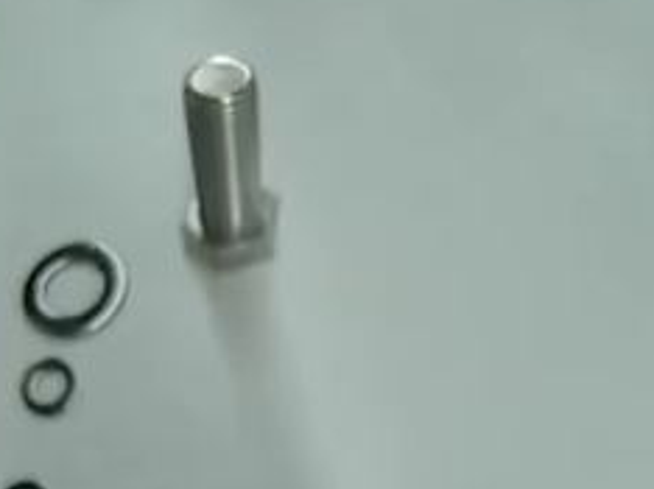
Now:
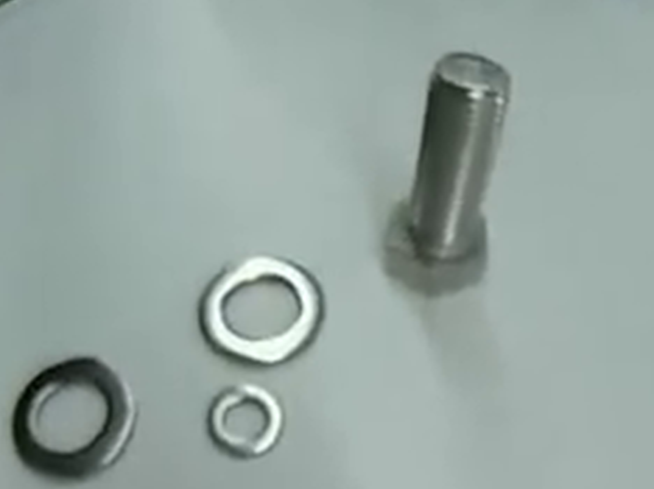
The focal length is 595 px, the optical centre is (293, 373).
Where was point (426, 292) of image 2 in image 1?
[214, 270]
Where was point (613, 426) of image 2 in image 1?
[386, 395]
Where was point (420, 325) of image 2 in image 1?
[207, 300]
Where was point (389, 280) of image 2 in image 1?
[186, 258]
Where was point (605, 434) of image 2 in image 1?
[376, 403]
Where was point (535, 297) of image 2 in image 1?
[327, 271]
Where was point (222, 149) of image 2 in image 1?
[67, 138]
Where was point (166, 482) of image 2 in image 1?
out of view
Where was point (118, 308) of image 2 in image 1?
out of view
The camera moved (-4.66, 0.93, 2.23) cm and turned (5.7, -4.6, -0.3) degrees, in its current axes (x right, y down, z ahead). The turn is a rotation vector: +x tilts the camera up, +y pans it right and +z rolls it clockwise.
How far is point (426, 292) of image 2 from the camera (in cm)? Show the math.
Match in image 1: (214, 270)
Lens distortion: small
Without the rotation = (214, 270) rotated by (-5.7, 4.6, 0.3) degrees = (263, 330)
Parallax in x = 263 - 426 = -163 px
Pixels from centre = 263 - 293 = -30 px
Depth = (focal length · move right - pixels from centre · move ahead) / parallax = (595 · (-4.66) - (-30) · 2.23) / (-163) = (-2772.7 - (-66.9)) / (-163) = -2705.8 / (-163) = 16.6 cm
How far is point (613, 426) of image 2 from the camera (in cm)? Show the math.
Match in image 1: (386, 395)
Lens distortion: too large to triangulate
Estimated depth ≈ 14.5 cm
